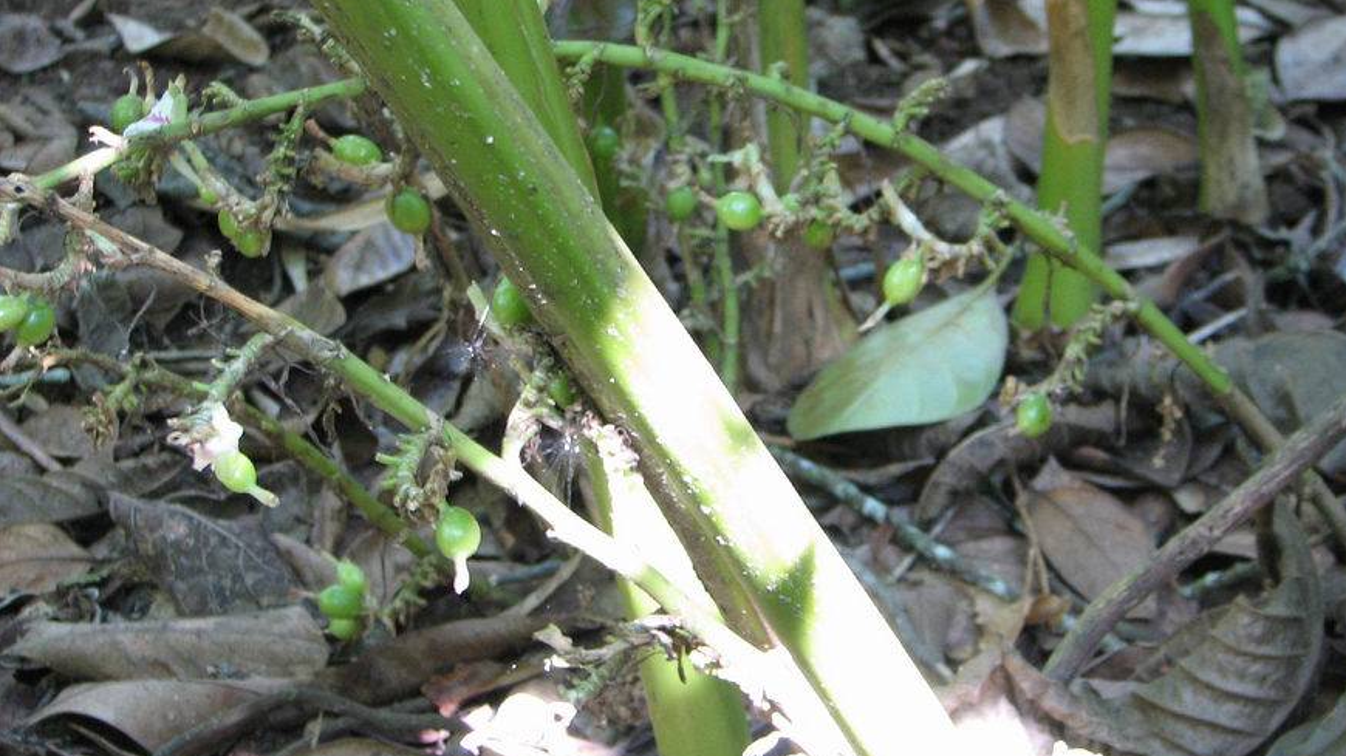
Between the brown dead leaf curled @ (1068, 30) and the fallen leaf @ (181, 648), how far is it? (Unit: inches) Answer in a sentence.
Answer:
In the real scene, the fallen leaf @ (181, 648) and the brown dead leaf curled @ (1068, 30) are separated by 19.5 inches, point to point.
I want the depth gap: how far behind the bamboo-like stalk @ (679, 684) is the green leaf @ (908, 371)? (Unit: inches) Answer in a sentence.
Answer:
Relative to the bamboo-like stalk @ (679, 684), the green leaf @ (908, 371) is further back by 9.9 inches.
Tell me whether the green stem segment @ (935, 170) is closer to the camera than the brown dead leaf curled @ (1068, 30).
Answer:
yes
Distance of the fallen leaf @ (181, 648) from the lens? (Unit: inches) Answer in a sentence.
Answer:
By my estimate, the fallen leaf @ (181, 648) is 45.1 inches from the camera.
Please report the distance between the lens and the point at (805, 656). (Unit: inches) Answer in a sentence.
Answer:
The camera depth at the point at (805, 656) is 34.4 inches.
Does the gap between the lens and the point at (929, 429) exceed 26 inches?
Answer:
yes
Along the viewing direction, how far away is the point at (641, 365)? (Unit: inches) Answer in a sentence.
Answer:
In camera coordinates, the point at (641, 365) has a depth of 33.3 inches.
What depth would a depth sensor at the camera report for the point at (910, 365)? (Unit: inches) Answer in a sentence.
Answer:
The camera depth at the point at (910, 365) is 49.8 inches.
